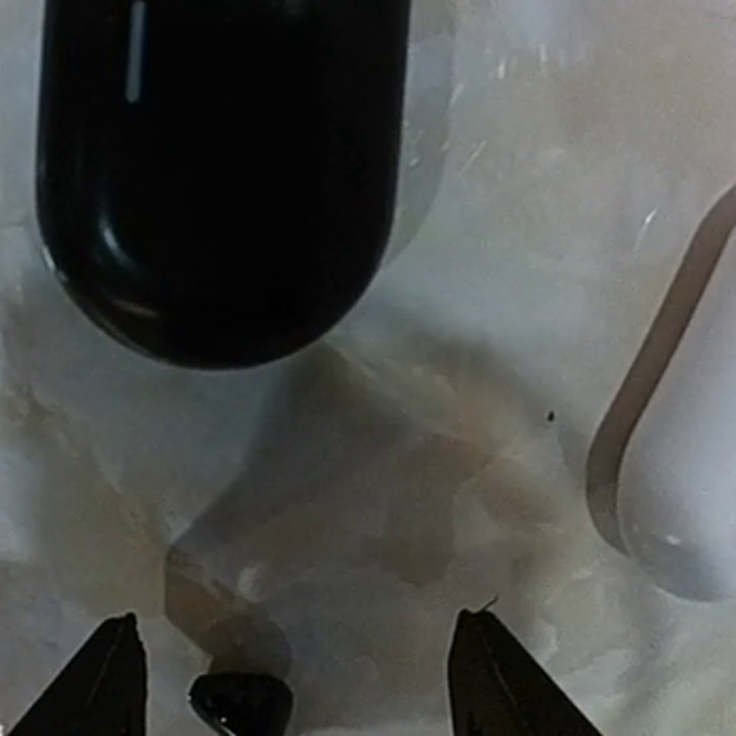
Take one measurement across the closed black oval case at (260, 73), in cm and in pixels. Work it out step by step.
True size: about 3.7 cm
Edges: (43, 59), (403, 83)
Size in pixels = sqrt((403 - 43)^2 + (83 - 59)^2) = 361 px
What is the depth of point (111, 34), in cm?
6.6
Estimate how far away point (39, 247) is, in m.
0.092
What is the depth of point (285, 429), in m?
0.099
